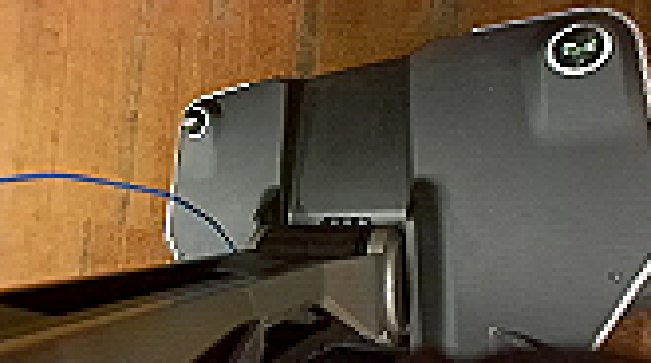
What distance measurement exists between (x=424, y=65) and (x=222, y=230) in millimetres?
360

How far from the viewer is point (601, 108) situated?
14.00 inches

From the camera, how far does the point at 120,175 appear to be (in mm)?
1120

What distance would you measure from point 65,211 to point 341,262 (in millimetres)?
1327

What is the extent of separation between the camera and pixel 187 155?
23.65 inches

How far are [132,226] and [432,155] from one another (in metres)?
0.994

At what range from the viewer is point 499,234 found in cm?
37.3

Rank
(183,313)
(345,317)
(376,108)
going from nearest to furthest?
(183,313), (345,317), (376,108)

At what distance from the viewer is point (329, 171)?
50.8cm

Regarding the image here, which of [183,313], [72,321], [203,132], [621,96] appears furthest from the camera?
[203,132]

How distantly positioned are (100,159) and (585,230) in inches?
50.84

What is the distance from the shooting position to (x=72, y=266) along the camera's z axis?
1.206 metres

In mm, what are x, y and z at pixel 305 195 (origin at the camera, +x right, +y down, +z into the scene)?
(-29, 20, 517)

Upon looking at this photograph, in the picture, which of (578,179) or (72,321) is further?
(578,179)

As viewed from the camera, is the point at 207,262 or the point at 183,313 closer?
the point at 183,313

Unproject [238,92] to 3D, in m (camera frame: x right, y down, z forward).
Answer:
(-0.142, -0.145, 0.581)

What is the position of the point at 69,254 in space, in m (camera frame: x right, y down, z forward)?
(-0.881, 0.252, 1.214)

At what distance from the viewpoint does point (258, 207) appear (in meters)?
0.513

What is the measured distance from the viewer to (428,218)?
1.278 feet

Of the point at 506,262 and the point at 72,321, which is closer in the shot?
the point at 72,321

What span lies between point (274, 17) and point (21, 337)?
895 mm

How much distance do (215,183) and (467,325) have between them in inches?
15.86

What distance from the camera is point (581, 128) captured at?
361 millimetres
